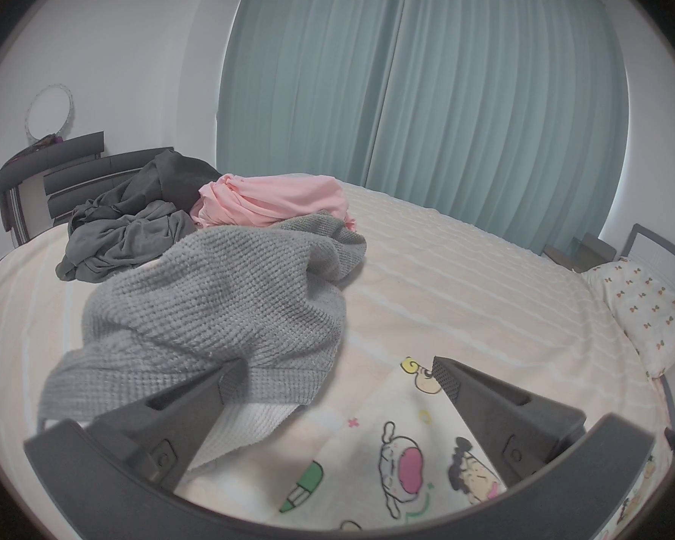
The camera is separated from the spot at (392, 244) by 39.8 centimeters.
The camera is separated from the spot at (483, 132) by 79.1 centimeters.
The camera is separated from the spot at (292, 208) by 29.1 centimeters.
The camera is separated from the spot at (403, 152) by 104.4 centimeters.
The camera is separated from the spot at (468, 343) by 19.4 centimeters.
